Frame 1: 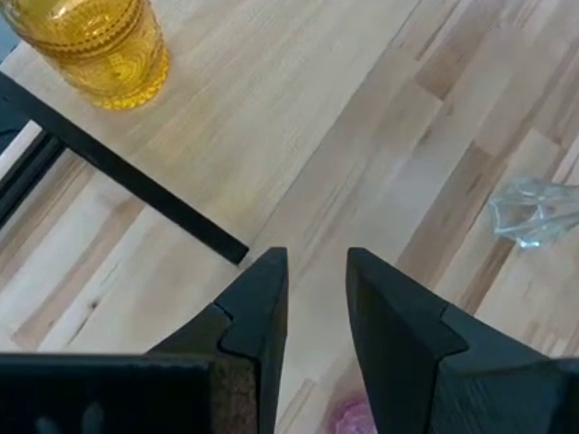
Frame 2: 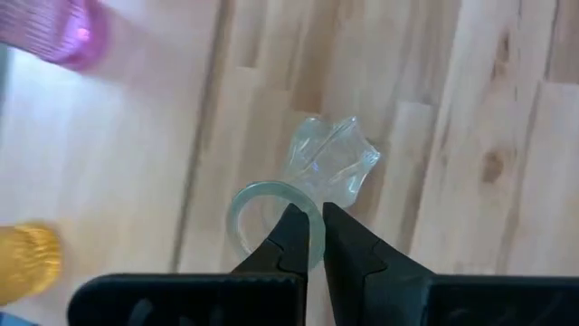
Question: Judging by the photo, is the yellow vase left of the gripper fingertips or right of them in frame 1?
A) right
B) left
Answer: B

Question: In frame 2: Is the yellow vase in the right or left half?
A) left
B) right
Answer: A

